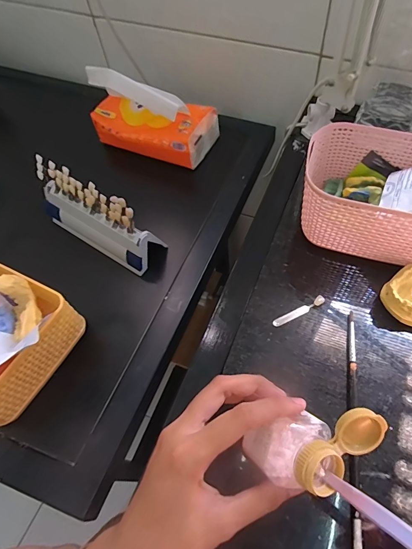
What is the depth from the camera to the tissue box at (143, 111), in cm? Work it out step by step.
Opposite edges: (87, 80), (219, 131)
Real size across the line of sight ≈ 22.5 cm
Size in pixels = √((219 - 87)² + (131 - 80)²) = 142 px
Focal length ≈ 330 px
Depth = focal length × real size / size in pixels = 330 × 22.5 / 142 = 52.3 cm
